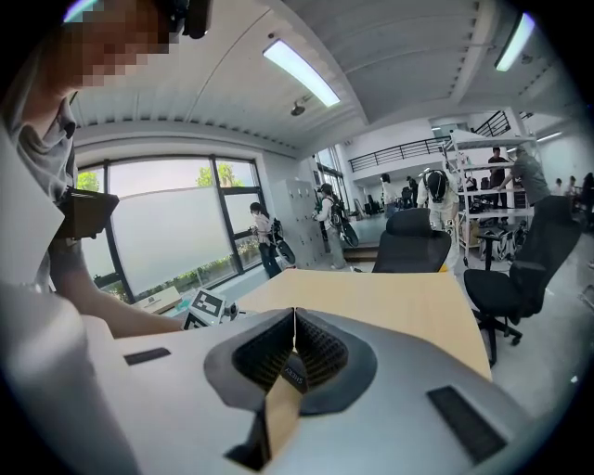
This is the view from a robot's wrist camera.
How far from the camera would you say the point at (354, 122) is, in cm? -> About 223.0 cm.
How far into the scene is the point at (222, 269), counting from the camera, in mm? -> Roughly 2254 mm from the viewpoint.
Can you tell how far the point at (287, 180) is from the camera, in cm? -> Its depth is about 246.3 cm.
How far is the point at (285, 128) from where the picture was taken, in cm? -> About 228.8 cm.
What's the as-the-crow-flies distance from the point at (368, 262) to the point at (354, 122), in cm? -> About 283.6 cm apart.
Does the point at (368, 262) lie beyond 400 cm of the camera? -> no
